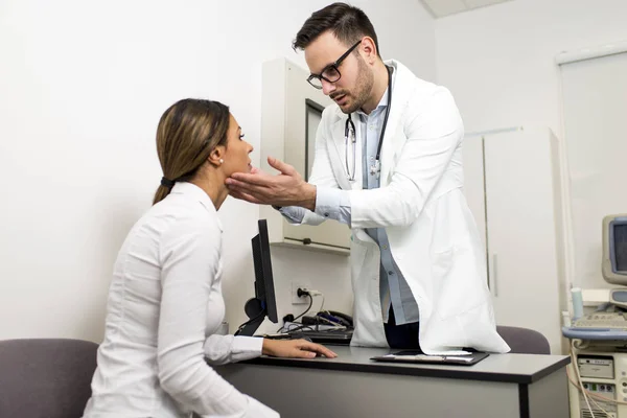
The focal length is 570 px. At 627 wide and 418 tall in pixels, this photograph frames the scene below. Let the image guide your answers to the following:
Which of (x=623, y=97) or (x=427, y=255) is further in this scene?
(x=623, y=97)

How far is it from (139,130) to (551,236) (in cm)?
248

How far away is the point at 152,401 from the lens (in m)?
1.05

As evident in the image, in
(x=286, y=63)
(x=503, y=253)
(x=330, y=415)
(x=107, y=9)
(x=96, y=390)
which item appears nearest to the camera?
(x=96, y=390)

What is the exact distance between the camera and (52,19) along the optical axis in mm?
1381

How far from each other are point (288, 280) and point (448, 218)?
2.80 feet

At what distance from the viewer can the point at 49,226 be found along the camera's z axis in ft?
4.39

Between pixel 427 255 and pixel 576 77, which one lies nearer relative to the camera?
pixel 427 255

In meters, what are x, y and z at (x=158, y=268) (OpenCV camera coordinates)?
(-0.29, 0.11, 1.06)

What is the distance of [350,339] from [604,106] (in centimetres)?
269

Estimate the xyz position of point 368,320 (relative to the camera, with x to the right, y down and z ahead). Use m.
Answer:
(0.16, 0.32, 1.61)

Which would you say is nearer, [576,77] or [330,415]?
[330,415]

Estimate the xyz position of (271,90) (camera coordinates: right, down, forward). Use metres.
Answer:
(-0.16, -0.45, 2.16)

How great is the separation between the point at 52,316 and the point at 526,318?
8.65 feet

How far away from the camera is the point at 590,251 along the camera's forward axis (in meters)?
3.47

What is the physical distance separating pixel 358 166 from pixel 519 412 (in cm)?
85

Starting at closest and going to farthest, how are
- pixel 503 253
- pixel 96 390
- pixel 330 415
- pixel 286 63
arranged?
pixel 96 390 < pixel 330 415 < pixel 286 63 < pixel 503 253

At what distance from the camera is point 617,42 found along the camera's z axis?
11.5 feet

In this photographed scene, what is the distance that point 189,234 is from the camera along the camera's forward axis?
106cm

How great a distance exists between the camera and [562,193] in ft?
11.7

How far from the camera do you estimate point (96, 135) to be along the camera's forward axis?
1.48m

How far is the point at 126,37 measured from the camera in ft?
5.20

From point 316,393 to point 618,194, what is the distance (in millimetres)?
2843
